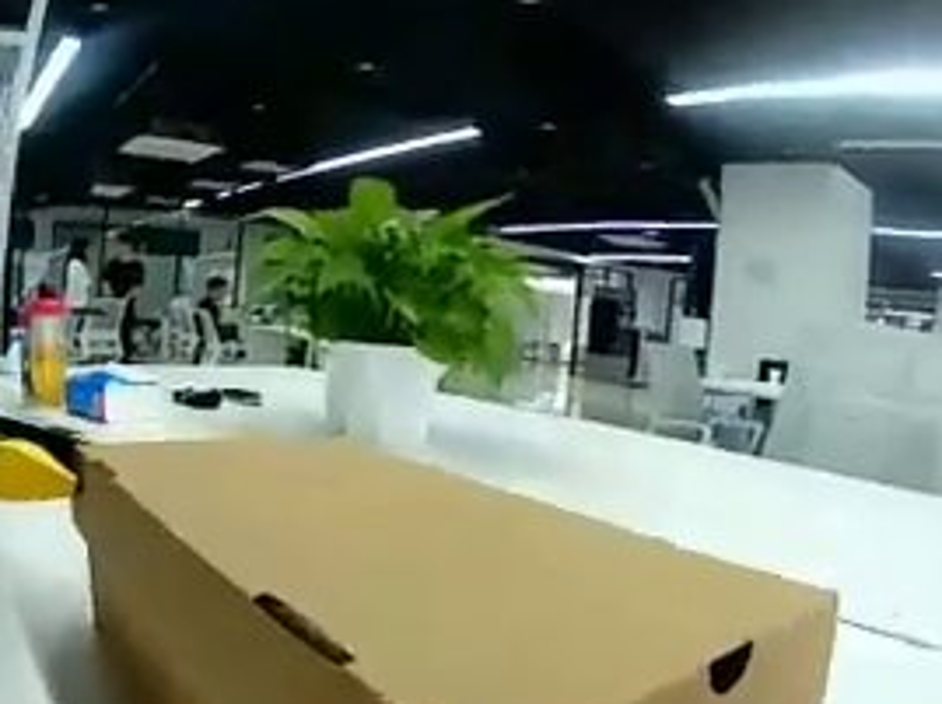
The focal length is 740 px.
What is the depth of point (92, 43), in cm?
370.2
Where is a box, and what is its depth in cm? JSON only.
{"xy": [306, 600], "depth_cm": 15.9}
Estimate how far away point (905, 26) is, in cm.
249.6
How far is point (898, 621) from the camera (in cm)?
41.6
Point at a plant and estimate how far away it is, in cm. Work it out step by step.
Position in the image: (383, 274)
Opposite edges: (280, 238), (532, 300)
Span in the image = √((532 - 280)² + (300 - 238)²) = 260 px
Physical span ≈ 32.9 cm
Distance from the camera = focal length · physical span / span in the image = 740 · 32.9 / 260 = 93.6 cm
